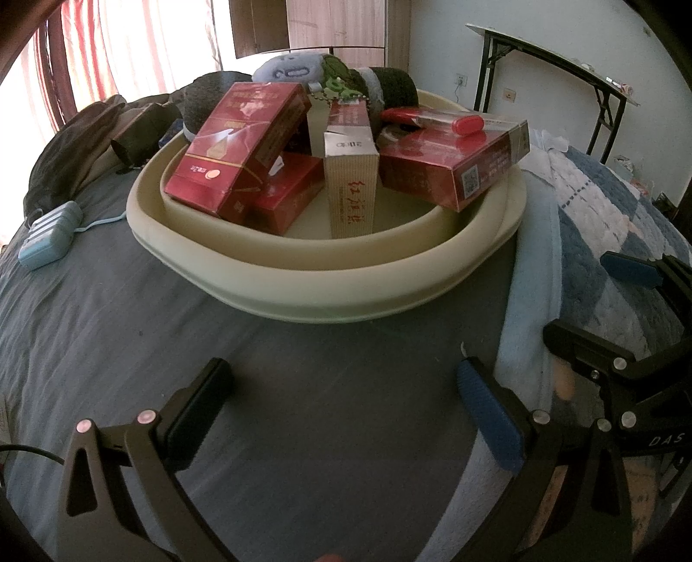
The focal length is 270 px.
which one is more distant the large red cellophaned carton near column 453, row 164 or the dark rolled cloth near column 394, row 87 The dark rolled cloth.
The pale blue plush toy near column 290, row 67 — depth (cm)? 13.5 cm, roughly.
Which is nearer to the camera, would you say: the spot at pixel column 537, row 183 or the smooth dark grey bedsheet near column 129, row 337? The smooth dark grey bedsheet near column 129, row 337.
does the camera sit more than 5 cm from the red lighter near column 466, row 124 yep
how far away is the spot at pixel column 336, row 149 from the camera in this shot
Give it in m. Maybe 0.111 m.
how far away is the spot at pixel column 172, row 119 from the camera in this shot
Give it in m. It's about 0.227 m away.
